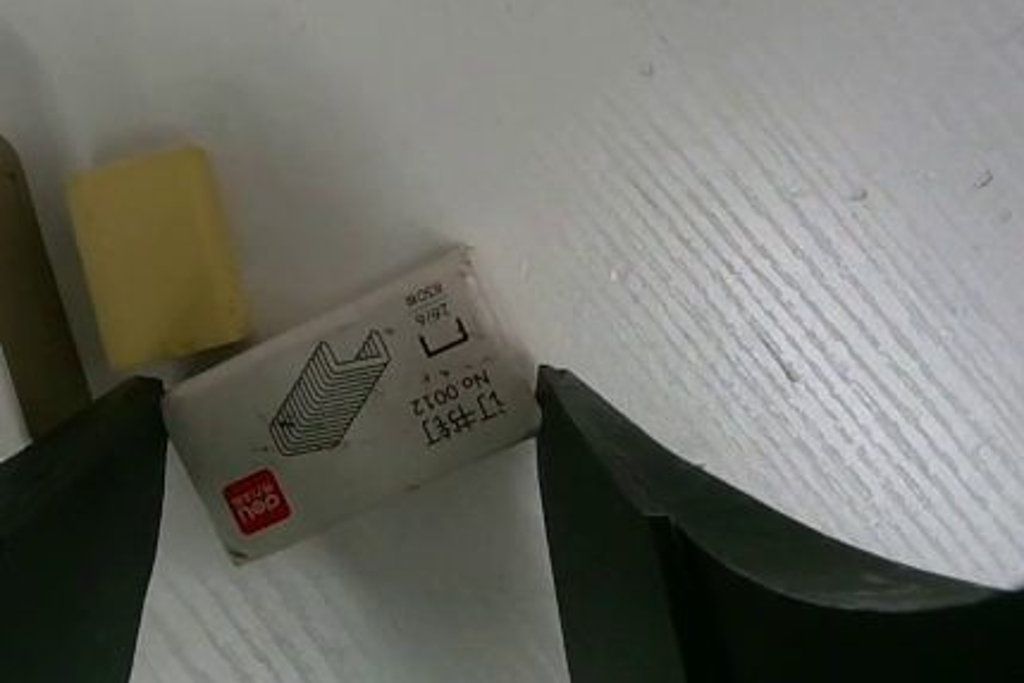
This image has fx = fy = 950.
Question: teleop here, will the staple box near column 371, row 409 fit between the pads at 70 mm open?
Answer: Yes.

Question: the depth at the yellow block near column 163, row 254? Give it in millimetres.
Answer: 149

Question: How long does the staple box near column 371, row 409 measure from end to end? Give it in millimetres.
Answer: 53

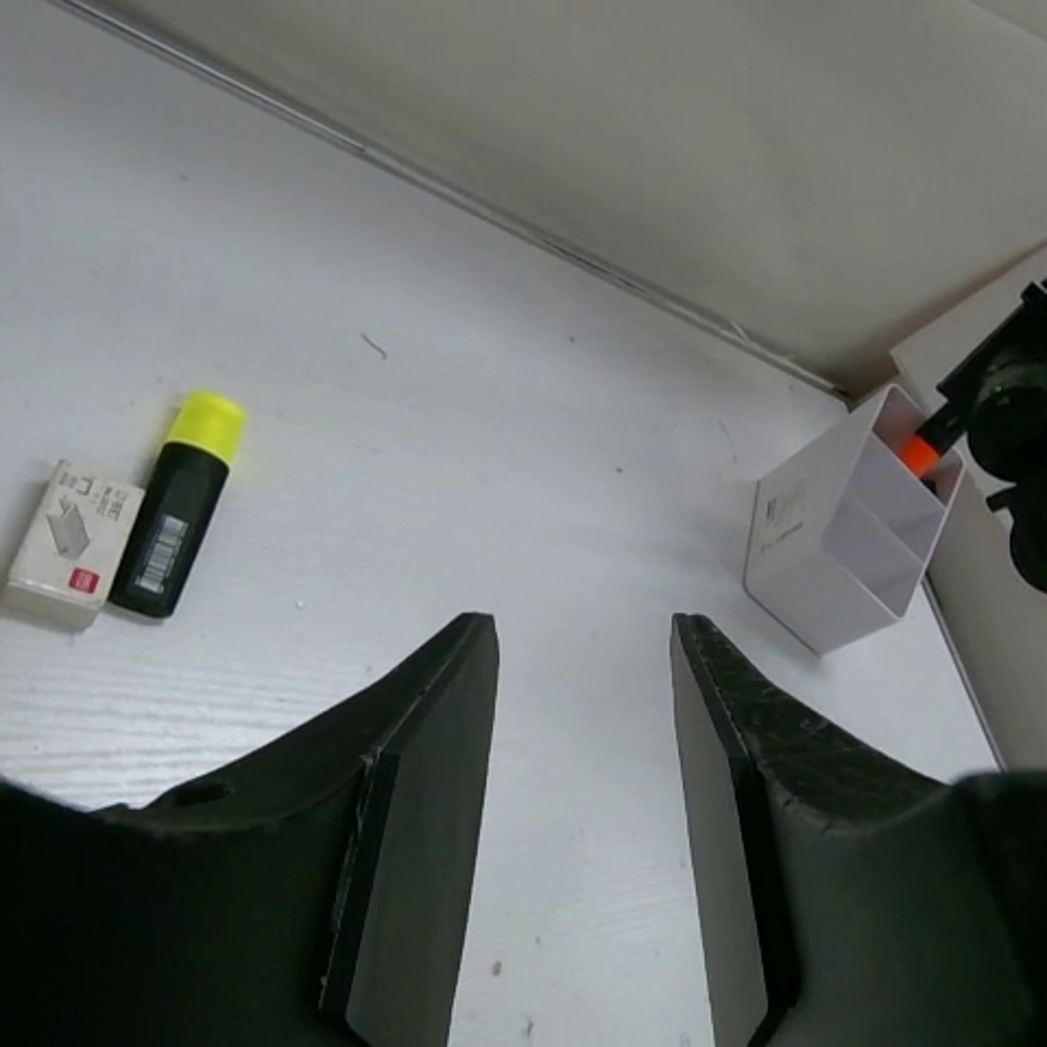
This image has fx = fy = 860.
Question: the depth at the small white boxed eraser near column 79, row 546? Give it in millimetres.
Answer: 302

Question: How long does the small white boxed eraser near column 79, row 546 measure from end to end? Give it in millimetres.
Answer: 58

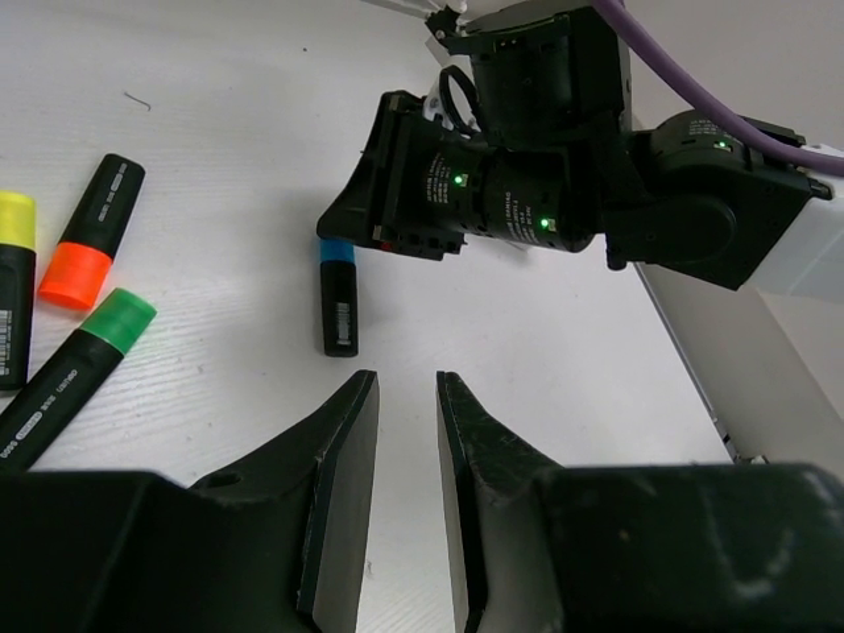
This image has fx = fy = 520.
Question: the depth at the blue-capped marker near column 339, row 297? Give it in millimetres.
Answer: 366

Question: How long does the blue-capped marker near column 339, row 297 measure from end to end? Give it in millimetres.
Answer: 87

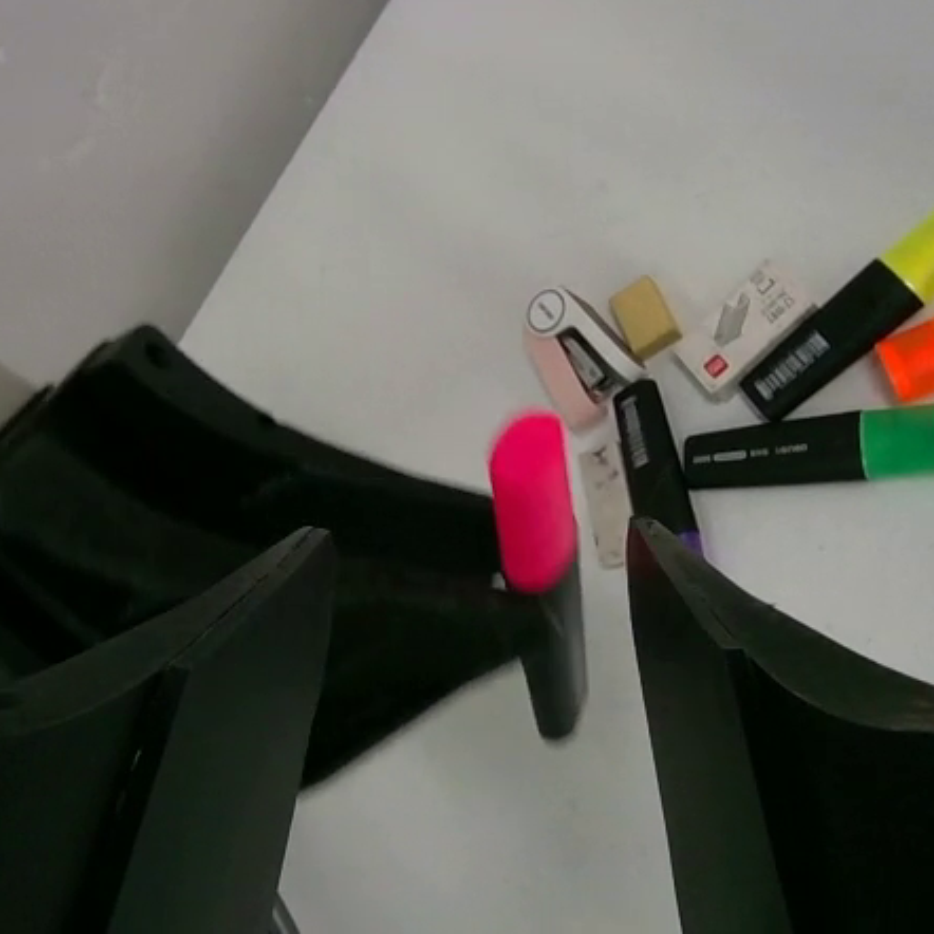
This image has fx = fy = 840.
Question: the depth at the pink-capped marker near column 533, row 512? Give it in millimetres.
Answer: 181

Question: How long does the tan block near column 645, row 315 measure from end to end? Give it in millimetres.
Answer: 35

